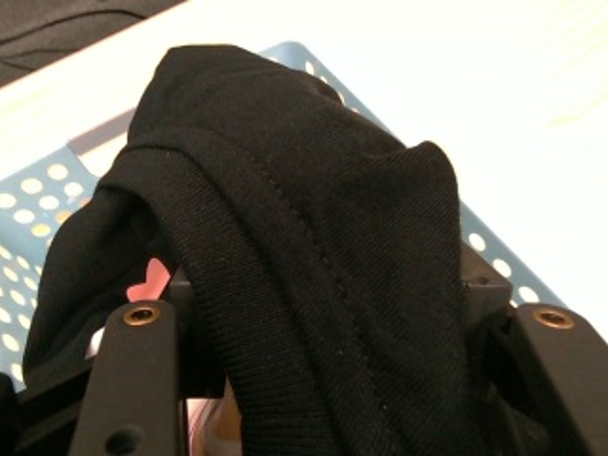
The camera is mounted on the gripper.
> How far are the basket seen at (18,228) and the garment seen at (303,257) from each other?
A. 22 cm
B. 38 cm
A.
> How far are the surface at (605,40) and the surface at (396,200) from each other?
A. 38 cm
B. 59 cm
A.
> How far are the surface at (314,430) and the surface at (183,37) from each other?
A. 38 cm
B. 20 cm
A.
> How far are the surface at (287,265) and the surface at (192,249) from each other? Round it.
2 cm
